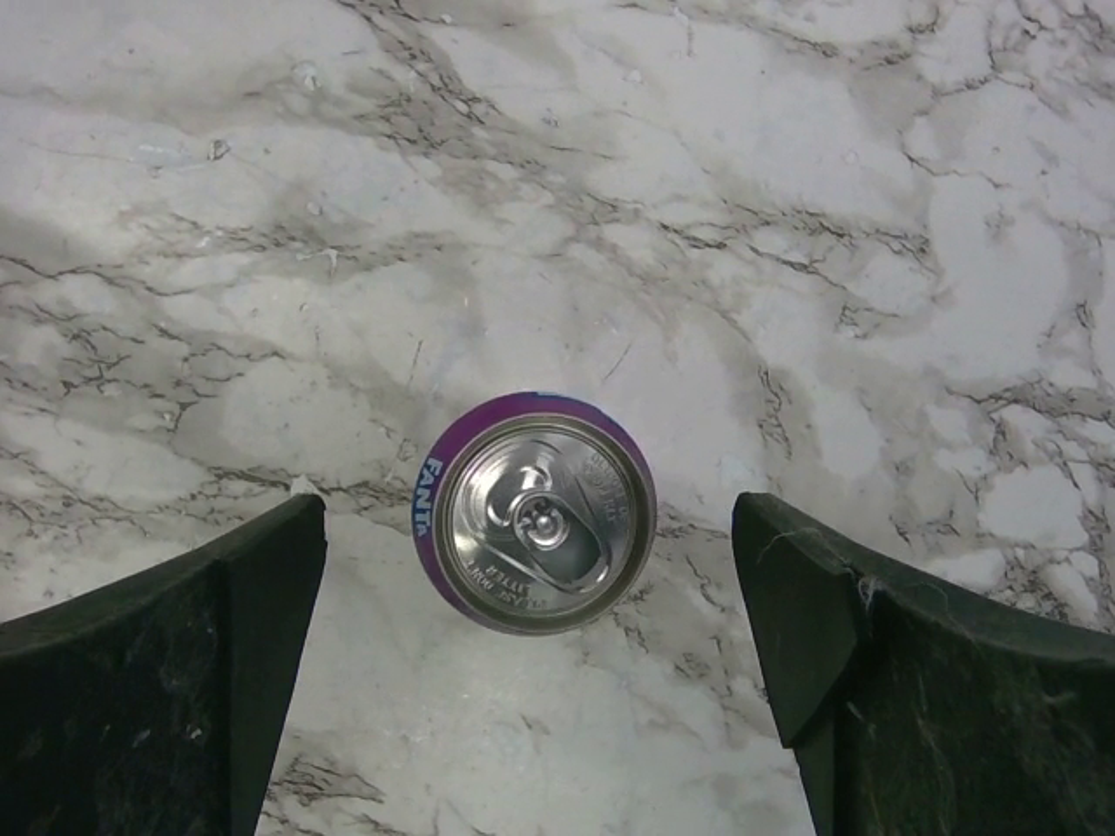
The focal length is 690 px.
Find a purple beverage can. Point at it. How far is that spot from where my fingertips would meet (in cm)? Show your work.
Where the fingertips would meet: pixel (529, 505), depth ≈ 14.9 cm
Purple beverage can: pixel (535, 509), depth ≈ 16.7 cm
Forward = object depth − fingertip depth = 16.7 − 14.9 = 1.8 cm
Right of the fingertips ≈ 0.1 cm
Down from the fingertips ≈ 0.3 cm
Total distance = √(forward² + right² + down²) = √(1.8² + 0.1² + 0.3²) = 1.8 cm
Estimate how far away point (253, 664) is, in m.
0.111
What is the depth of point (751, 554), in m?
0.136
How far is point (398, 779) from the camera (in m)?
0.276
